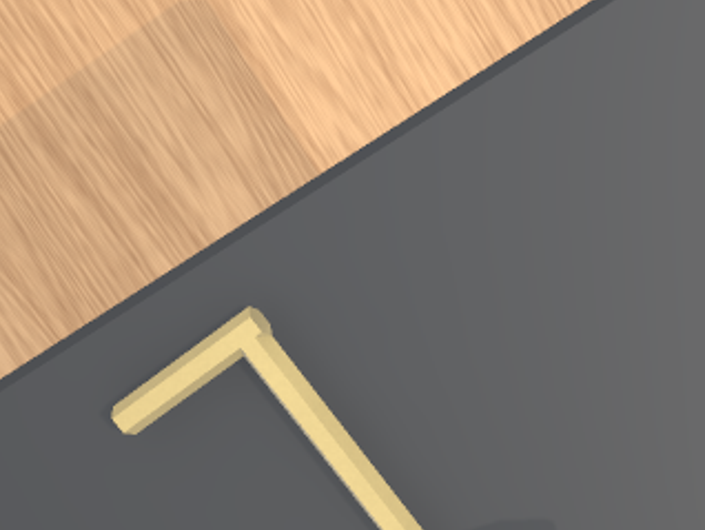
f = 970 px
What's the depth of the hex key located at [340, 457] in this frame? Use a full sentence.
The z-distance from the camera to the hex key located at [340, 457] is 16.5 centimeters.

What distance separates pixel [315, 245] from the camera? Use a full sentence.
In camera coordinates, pixel [315, 245] has a depth of 16.5 centimeters.

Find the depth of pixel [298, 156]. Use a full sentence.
In this image, the depth of pixel [298, 156] is roughly 103.0 centimeters.

